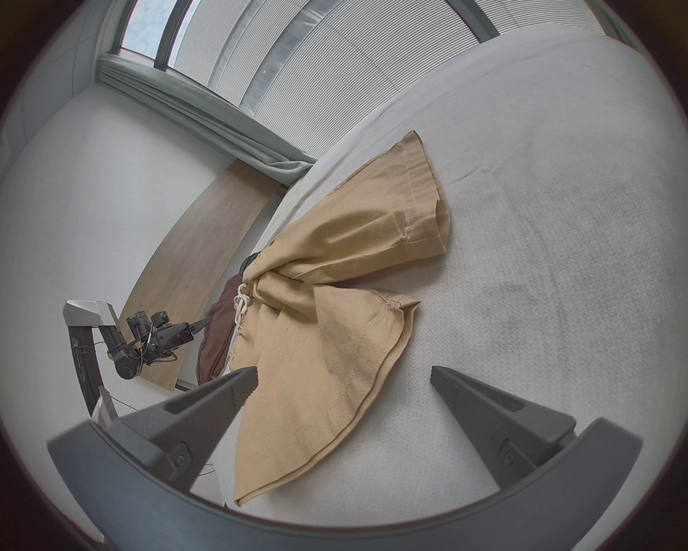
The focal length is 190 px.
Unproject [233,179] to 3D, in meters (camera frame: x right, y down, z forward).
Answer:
(-0.747, -0.666, 1.067)

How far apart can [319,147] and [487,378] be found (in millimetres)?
1368

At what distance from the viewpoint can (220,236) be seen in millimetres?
955

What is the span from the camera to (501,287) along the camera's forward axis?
0.078m

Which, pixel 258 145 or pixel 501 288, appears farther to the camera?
pixel 258 145

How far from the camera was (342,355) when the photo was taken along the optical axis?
4.87 inches

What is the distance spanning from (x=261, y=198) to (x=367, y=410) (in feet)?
4.540

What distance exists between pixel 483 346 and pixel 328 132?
1.303 m

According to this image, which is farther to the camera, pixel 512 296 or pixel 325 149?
pixel 325 149

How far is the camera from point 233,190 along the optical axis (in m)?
1.058

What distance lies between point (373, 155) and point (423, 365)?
361mm

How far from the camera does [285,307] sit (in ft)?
0.730

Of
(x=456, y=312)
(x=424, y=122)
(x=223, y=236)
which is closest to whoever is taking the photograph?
(x=456, y=312)

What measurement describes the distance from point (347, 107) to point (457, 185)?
3.706ft

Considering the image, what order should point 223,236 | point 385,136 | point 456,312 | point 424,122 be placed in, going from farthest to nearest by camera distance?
point 223,236, point 385,136, point 424,122, point 456,312

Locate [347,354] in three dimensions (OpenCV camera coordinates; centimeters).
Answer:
(0.3, 5.2, 12.0)

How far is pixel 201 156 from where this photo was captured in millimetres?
957

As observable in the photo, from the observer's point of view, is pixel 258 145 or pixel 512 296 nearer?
pixel 512 296

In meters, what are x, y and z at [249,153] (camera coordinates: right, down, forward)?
(-0.621, -0.825, 1.022)

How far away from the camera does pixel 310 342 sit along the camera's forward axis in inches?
6.70

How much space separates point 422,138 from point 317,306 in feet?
0.862

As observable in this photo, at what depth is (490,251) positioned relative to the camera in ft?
0.295

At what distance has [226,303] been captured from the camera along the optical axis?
0.503m
